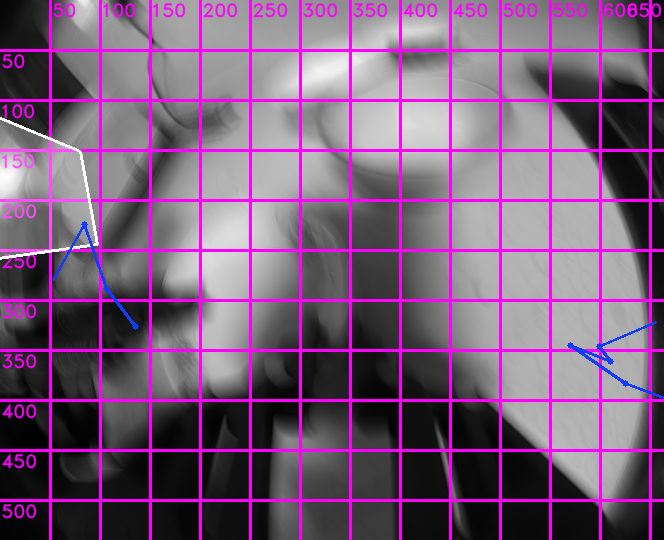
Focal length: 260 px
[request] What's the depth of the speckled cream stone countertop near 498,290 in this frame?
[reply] 10.9 centimetres
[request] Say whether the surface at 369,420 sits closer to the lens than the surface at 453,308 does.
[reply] Yes
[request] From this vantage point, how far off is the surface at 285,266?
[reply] 15.6 centimetres
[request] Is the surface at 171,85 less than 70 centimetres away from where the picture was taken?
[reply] Yes
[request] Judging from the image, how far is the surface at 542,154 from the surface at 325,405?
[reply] 21.5 centimetres
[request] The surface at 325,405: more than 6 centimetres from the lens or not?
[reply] Yes
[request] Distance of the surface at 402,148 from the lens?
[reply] 16.4 centimetres
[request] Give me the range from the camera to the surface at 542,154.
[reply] 12.6 centimetres
